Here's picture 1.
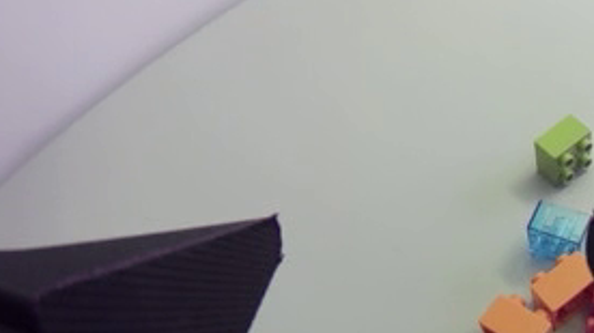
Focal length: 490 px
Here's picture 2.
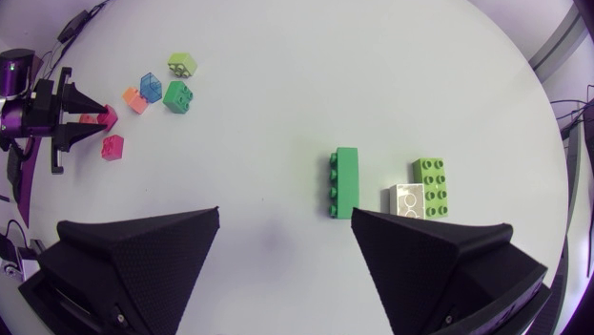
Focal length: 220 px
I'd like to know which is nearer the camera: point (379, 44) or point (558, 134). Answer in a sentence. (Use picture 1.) Between point (379, 44) and point (558, 134), the lens is nearest to point (558, 134).
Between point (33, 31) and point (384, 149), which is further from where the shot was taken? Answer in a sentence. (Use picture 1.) Depth comparison of point (384, 149) and point (33, 31): the farther is point (33, 31).
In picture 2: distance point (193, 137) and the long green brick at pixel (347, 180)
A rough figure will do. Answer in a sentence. Point (193, 137) and the long green brick at pixel (347, 180) are 7 inches apart.
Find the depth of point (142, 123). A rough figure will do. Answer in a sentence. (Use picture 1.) The distance between the camera and point (142, 123) comes out to 20 inches.
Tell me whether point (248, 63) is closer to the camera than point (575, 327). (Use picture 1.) No
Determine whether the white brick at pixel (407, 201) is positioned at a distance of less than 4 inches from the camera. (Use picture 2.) No
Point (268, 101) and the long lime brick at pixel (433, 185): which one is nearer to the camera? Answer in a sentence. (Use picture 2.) Depth-wise, of point (268, 101) and the long lime brick at pixel (433, 185), the nearer is the long lime brick at pixel (433, 185).
